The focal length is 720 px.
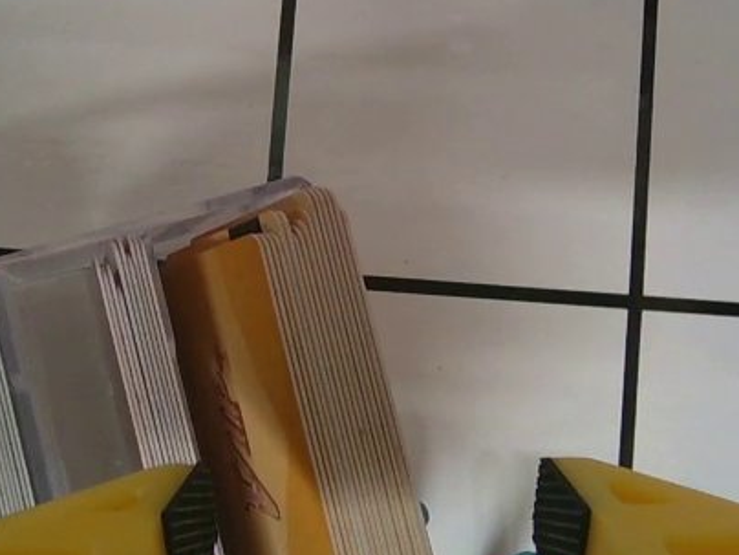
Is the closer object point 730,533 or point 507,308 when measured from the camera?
point 730,533

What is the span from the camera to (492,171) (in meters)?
0.196

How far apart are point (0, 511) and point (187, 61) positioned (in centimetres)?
11.9

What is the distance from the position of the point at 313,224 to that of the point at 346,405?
0.029 meters

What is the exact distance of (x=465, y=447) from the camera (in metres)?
0.197

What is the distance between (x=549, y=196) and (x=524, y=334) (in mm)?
38

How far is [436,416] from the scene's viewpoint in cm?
19.7

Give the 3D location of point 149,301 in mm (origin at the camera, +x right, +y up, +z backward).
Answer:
(-39, -4, -128)

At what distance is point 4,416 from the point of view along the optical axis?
136mm

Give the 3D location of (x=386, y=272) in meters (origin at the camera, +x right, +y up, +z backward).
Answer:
(0.005, 0.002, -0.196)

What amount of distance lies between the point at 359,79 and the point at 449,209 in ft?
0.141

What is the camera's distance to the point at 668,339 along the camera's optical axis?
0.198 metres

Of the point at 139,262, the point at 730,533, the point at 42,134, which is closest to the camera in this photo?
the point at 730,533

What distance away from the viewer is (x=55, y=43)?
0.629 feet

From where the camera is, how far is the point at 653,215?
197 millimetres

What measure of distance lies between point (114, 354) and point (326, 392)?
42mm

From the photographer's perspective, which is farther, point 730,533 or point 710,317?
point 710,317

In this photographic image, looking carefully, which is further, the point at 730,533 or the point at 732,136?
the point at 732,136

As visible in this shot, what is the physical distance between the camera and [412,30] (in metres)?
0.194

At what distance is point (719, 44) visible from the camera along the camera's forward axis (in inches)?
7.76

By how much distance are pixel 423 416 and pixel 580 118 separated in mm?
92

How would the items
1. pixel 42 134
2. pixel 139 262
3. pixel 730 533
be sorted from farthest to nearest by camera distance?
pixel 42 134
pixel 139 262
pixel 730 533

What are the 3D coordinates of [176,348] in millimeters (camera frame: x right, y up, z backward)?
(-35, -13, -130)
